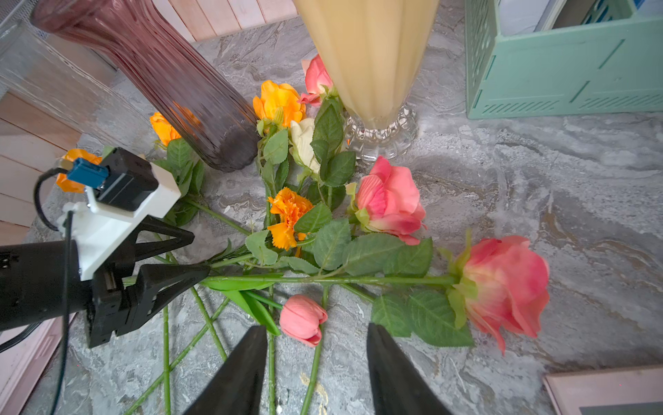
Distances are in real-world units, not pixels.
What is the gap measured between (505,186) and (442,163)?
62 mm

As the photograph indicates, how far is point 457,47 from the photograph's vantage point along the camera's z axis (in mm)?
312

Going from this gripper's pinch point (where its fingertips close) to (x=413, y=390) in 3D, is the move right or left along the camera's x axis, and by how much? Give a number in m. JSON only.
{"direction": "right", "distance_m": 0.025}

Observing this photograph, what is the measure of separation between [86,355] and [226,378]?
0.421 meters

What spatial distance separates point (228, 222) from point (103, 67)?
2.075 feet

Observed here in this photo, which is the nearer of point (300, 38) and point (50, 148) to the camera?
point (300, 38)

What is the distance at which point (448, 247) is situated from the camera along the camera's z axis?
0.759 feet

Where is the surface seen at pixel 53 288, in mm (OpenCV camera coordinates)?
(-193, 58, 168)

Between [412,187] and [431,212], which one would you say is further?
[431,212]

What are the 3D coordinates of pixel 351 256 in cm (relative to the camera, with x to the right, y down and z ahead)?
(2.8, 4.1, 19.8)

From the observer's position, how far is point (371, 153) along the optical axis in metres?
0.284

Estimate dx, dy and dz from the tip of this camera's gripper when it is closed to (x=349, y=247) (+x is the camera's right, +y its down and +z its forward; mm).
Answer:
(26, -16, 106)

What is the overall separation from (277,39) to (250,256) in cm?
39.6

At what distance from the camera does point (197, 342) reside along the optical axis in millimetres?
277

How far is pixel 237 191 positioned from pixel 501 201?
323 mm

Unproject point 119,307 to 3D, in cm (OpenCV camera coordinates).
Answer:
(-16.1, 7.9, 18.8)

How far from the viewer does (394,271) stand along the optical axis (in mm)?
190

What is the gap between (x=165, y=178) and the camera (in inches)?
7.52

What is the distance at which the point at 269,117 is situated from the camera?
1.039ft

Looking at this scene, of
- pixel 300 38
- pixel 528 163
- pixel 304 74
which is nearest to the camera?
pixel 528 163

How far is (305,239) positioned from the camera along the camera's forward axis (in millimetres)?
237

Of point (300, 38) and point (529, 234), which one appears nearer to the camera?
point (529, 234)

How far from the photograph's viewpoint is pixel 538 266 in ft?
0.487

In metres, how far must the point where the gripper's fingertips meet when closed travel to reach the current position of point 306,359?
0.169

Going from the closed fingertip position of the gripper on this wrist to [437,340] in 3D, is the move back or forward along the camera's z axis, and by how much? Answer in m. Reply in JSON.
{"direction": "forward", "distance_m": 0.067}

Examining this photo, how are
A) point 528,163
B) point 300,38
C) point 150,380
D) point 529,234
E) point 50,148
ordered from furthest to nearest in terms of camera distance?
point 50,148
point 300,38
point 150,380
point 528,163
point 529,234

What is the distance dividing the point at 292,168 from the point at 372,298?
0.610 ft
